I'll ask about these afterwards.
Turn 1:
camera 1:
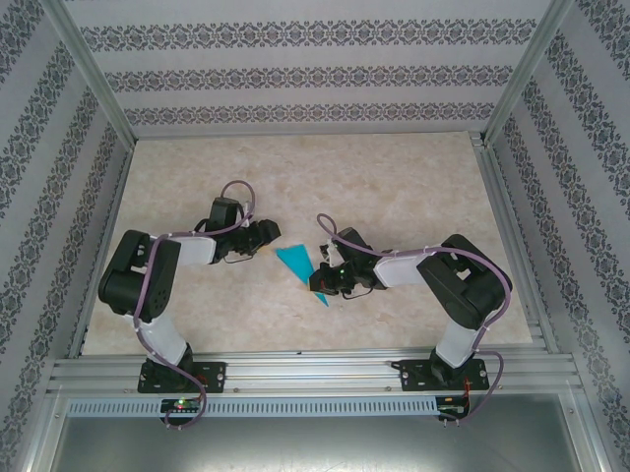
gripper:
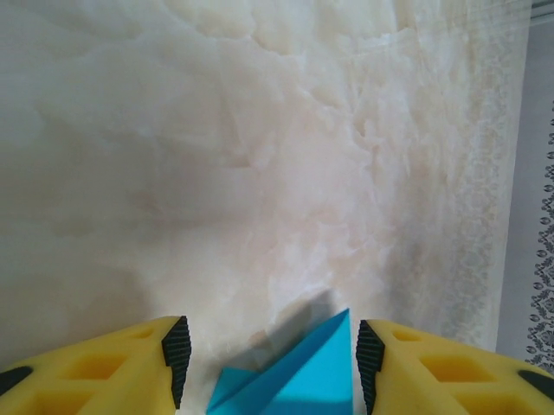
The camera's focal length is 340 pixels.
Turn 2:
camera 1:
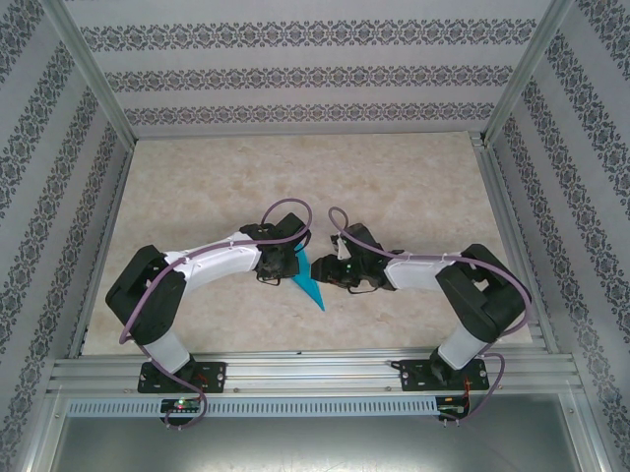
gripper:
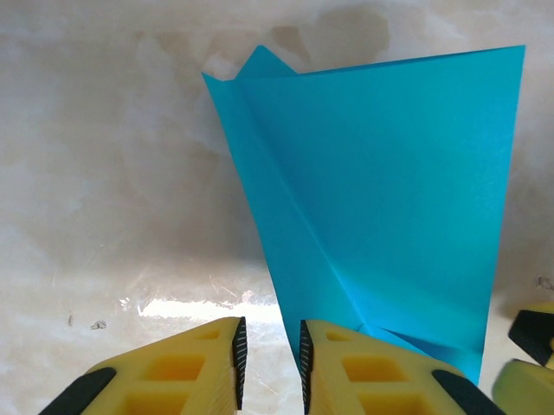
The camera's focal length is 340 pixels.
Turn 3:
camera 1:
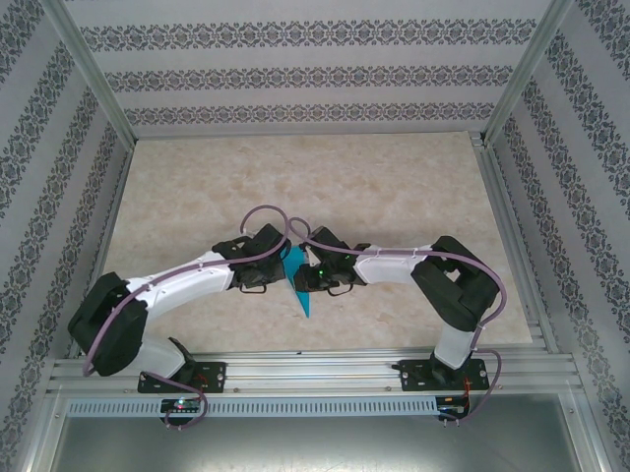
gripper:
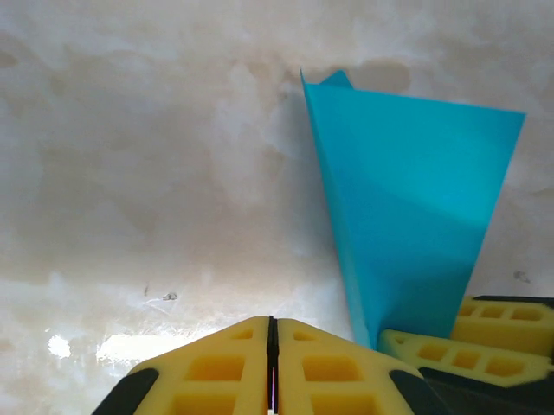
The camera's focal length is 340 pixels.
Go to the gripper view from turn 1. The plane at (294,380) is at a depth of 13.1 cm.
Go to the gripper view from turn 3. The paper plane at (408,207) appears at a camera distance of 13.7 cm.
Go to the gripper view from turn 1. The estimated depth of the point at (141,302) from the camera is 9.7 cm.
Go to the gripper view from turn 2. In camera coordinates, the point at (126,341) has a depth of 12.7 cm.
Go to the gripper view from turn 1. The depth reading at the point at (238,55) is 11.5 cm.
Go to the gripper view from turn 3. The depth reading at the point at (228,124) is 14.2 cm.
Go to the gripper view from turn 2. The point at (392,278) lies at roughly 13.4 cm from the camera.
